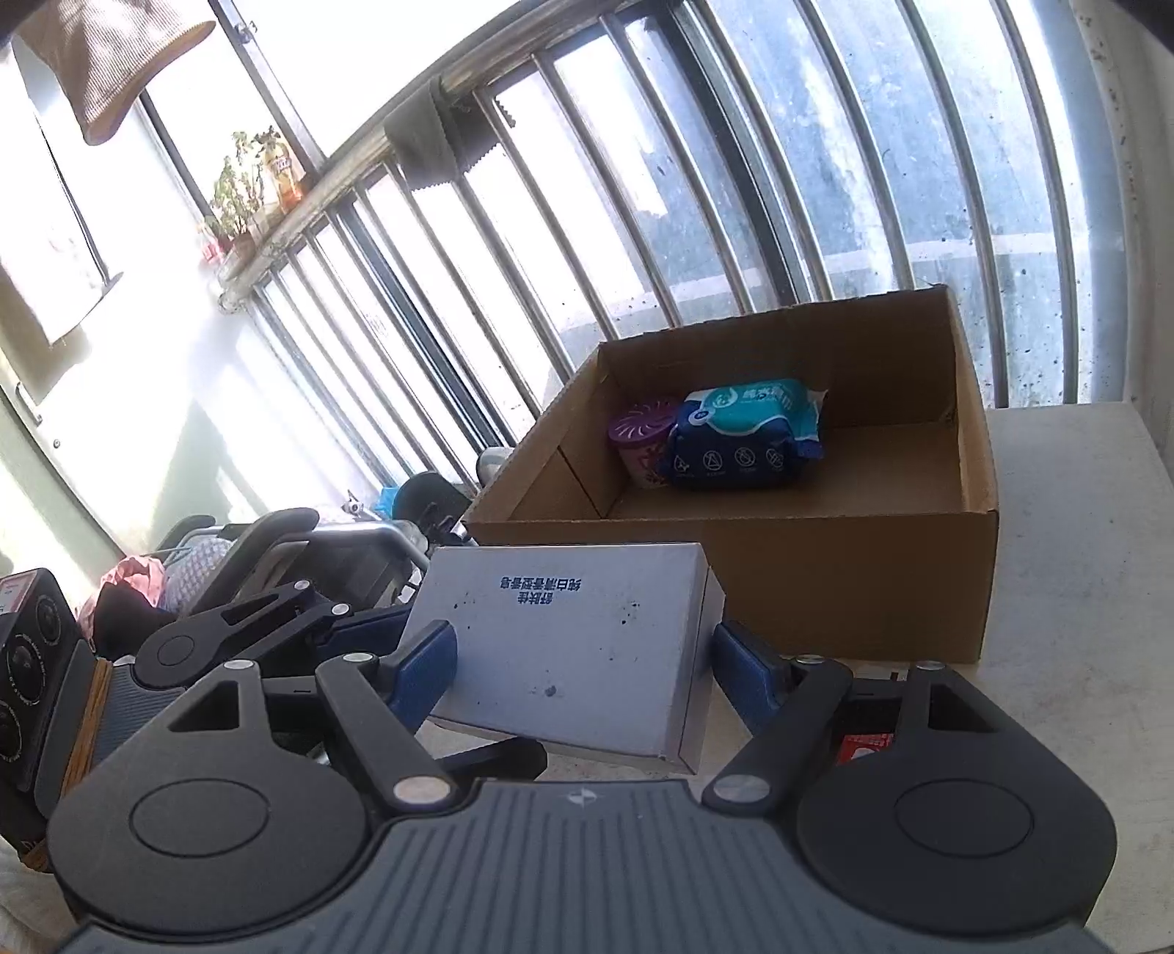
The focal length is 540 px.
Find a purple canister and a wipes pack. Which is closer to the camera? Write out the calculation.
Purple canister: at (638, 441), depth ≈ 47.3 cm
Wipes pack: at (741, 434), depth ≈ 41.5 cm
Comparison: 41.5 < 47.3
Closer to the camera: wipes pack
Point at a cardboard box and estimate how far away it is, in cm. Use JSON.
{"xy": [844, 573], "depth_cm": 23.4}
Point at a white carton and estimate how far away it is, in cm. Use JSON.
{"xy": [572, 646], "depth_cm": 11.9}
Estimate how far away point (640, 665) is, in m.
0.110
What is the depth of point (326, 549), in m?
0.628
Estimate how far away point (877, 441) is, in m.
0.401
